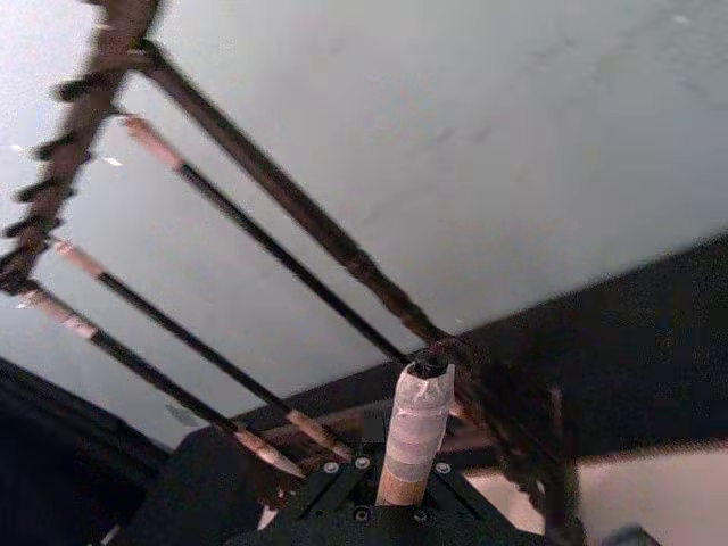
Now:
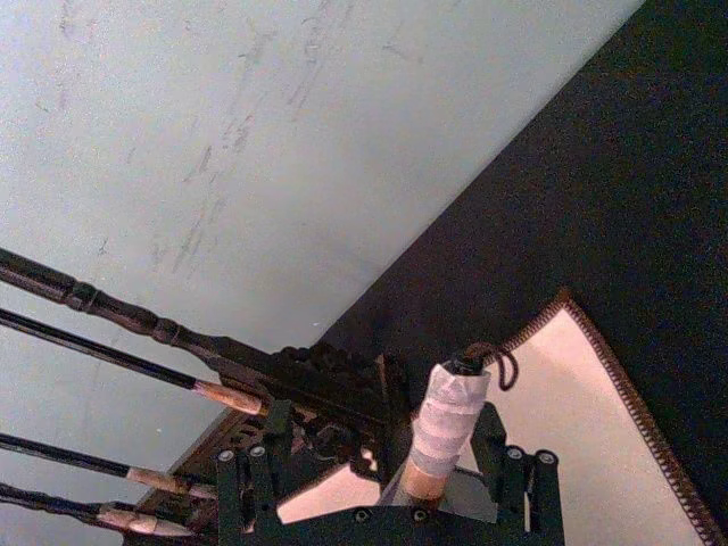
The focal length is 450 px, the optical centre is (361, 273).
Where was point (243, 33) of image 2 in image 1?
[547, 30]
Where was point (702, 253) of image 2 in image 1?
out of view
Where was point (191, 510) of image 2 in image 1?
[309, 455]
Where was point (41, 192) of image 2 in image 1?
[271, 124]
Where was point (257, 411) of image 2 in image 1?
[456, 413]
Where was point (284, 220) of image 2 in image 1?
[485, 218]
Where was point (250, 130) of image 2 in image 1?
[500, 125]
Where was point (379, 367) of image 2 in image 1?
[553, 400]
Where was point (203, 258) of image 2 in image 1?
[386, 228]
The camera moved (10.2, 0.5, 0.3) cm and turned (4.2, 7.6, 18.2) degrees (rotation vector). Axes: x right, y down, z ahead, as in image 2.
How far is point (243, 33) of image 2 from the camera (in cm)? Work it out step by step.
Match in image 1: (547, 30)
Lens distortion: small
Without the rotation = (547, 30) rotated by (-4.2, -7.6, -18.2) degrees = (403, 45)
Shift in x = 403 − 243 = 160 px
Pixels from centre = 403 − 361 = 42 px
Depth = (focal length × move right − pixels from centre × move ahead) ÷ shift = (450 × 10.2 − 42 × 0.3) ÷ 160 = (4590 − 12.6) ÷ 160 = 4577.4 ÷ 160 = 28.6 cm
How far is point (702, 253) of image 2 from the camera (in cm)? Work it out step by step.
Match in image 1: out of view, so can't triangulate
Estimated depth ≈ 18.6 cm
